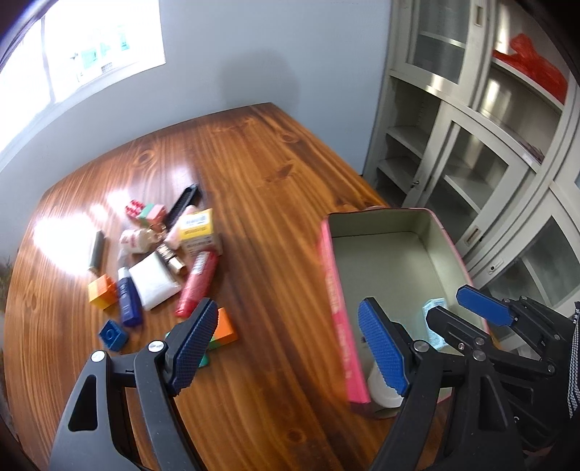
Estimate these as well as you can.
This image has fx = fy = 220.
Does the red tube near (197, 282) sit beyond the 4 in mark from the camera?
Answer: yes
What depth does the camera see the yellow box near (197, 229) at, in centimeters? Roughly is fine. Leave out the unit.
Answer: 26
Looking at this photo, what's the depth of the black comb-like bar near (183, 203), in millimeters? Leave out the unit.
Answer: 346
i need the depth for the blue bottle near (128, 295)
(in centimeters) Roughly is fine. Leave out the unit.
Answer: 24
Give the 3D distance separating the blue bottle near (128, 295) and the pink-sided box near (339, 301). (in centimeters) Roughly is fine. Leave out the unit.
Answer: 26
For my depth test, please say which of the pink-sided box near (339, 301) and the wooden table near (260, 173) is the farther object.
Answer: wooden table
